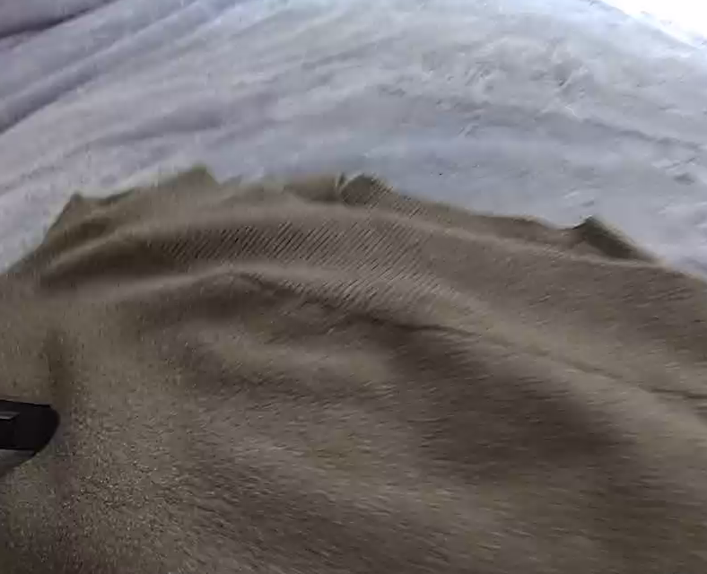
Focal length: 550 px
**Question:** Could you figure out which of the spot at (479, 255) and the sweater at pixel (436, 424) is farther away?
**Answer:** spot at (479, 255)

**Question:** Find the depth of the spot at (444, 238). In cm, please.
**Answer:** 26

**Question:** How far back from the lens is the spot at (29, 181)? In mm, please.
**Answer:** 387

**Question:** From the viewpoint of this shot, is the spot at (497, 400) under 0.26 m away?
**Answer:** Yes.

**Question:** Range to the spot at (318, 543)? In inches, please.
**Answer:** 6

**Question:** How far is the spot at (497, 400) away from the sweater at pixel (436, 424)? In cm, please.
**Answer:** 2

